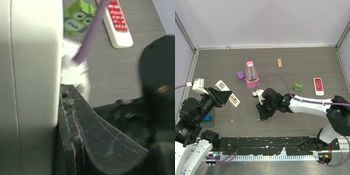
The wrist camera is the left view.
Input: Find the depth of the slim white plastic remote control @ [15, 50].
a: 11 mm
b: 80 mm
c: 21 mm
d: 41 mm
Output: b
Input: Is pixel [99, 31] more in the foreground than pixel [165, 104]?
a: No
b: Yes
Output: a
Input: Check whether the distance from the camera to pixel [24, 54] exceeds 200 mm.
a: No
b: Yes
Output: a
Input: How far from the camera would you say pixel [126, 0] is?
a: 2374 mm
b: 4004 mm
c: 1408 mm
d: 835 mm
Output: d
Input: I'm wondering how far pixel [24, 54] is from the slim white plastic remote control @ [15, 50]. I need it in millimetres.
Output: 2 mm
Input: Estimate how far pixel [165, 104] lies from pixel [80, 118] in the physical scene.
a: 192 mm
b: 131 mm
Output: a
